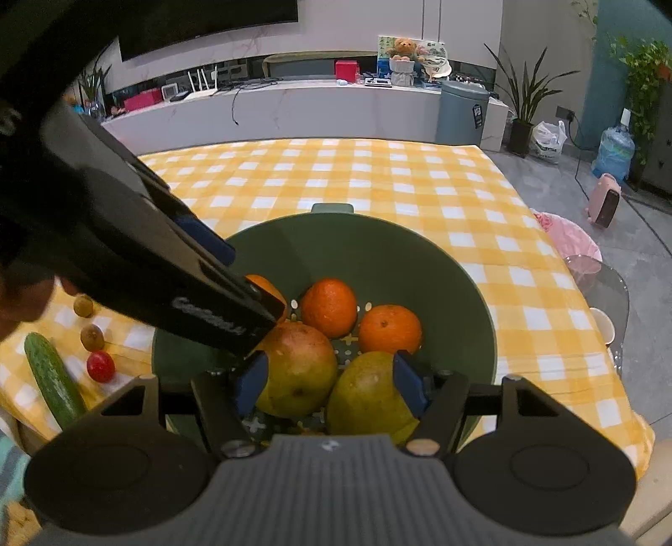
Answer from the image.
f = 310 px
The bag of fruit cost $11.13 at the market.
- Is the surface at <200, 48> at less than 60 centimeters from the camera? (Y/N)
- N
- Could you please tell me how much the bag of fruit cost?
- The bag of fruit cost $11.13.
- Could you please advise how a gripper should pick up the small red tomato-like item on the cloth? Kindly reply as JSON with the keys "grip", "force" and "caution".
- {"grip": "close both fingers evenly around its sides", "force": "gentle", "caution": "its skin may split if squeezed, and it may roll away"}
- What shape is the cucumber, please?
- Long and cylindrical, with rounded ends.
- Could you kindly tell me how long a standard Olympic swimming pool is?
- 50 metres.
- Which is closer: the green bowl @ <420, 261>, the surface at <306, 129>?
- Between the green bowl @ <420, 261> and the surface at <306, 129>, the one closer to the camera is the green bowl @ <420, 261>.
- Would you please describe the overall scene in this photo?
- A black gripper reaches over a green bowl of orange and yellowish-green fruit on a table covered with a yellow and white checked cloth. A cucumber, a small red item and some small brown round items lie to the left. Behind the table are a long pale counter, potted plants and a large water bottle on a grey floor.
